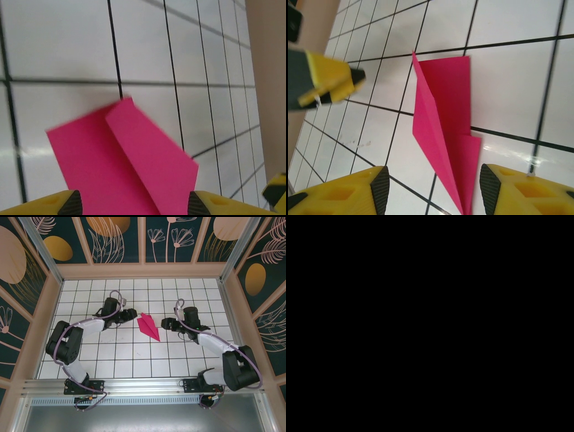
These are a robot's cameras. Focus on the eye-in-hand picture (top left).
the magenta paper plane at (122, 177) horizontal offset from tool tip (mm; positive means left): +10
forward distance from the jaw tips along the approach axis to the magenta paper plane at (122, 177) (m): 0.085
